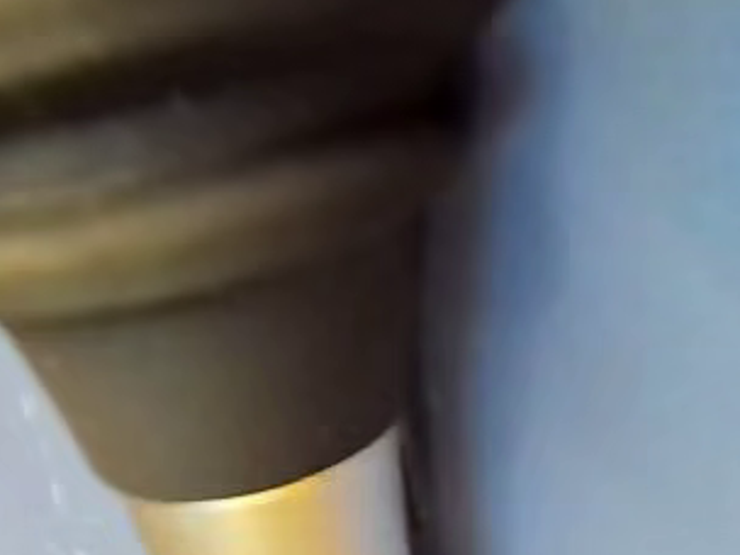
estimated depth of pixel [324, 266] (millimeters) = 90
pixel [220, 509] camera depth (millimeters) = 101
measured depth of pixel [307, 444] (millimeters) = 98
